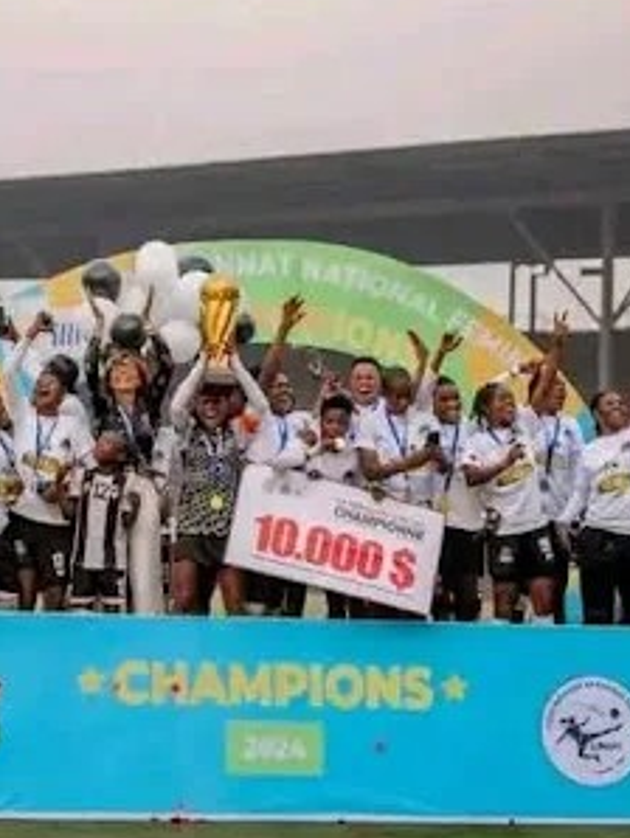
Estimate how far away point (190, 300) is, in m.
9.695
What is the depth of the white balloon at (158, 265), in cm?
975.0
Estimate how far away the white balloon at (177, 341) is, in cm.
949.2
